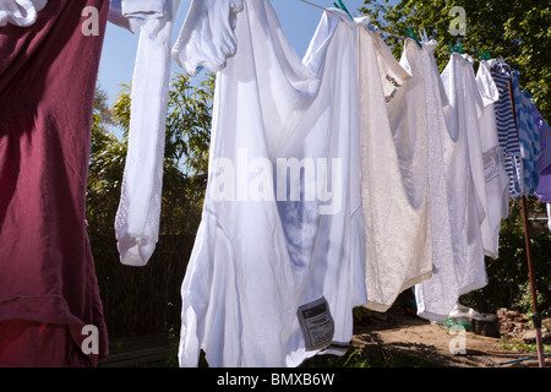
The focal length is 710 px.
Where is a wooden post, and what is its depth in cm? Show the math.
Position in the image: (528, 257)
Edge pixels: (511, 81), (543, 365)
Size in pixels = √((543 − 511)² + (365 − 81)²) = 286 px
True size ≈ 114.6 cm
Distance from the camera = focal length × true size ÷ size in pixels = 710 × 114.6 ÷ 286 = 284.5 cm
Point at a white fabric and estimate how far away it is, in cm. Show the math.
Position in the image: (392, 175)
Edge pixels: (377, 36), (392, 303)
Size in pixels = √((392 − 377)² + (303 − 36)²) = 267 px
True size ≈ 83.6 cm
Distance from the camera = focal length × true size ÷ size in pixels = 710 × 83.6 ÷ 267 = 222.3 cm
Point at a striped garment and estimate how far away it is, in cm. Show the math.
Position in the image: (507, 129)
Edge pixels: (498, 63), (517, 196)
Size in pixels = √((517 − 498)² + (196 − 63)²) = 134 px
True size ≈ 52.3 cm
Distance from the camera = focal length × true size ÷ size in pixels = 710 × 52.3 ÷ 134 = 277.1 cm
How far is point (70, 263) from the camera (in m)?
1.657
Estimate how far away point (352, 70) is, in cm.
215.7
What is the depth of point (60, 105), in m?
1.683
